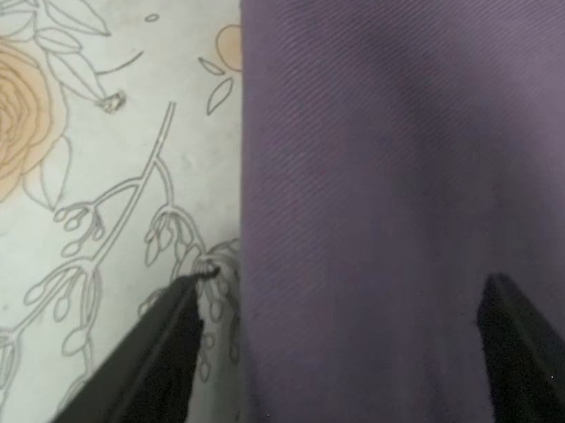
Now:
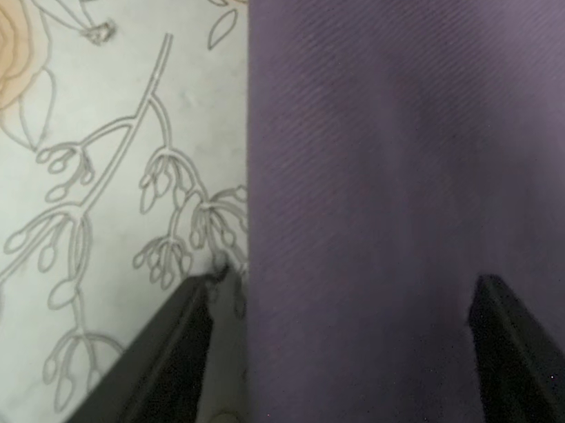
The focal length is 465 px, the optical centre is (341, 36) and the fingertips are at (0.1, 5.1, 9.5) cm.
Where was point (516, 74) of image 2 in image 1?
[482, 133]
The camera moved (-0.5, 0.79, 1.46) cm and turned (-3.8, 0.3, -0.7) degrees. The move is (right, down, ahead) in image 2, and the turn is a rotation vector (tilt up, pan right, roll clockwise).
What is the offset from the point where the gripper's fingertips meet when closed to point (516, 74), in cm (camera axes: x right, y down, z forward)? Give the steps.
Same point in image 1: (482, 133)
Lens distortion: small
Corrected for the turn = (482, 133) rotated by (3.8, -0.3, 0.7) degrees = (477, 103)
Parallax in x = 477 - 516 = -39 px
Pixels from centre = 477 - 341 = 136 px
Depth = (focal length · move right - pixels from centre · move ahead) / parallax = (465 · (-0.5) - 136 · 1.46) / (-39) = (-232.5 - 198.56) / (-39) = -431.06 / (-39) = 11.1 cm
Right of the camera = (x - centre x) · depth / focal length = (516 - 341) · 11.1 / 465 = 4.2 cm
Down from the camera = (y - centre y) · depth / focal length = (74 - 36) · 11.1 / 465 = 0.9 cm
Offset = (right, down, depth) - fingertips = (4.2, 0.9, 11.1) - (0.1, 5.1, 9.5) = (4.1, -4.2, 1.6) cm
Would closing now pinch that exact spot? no
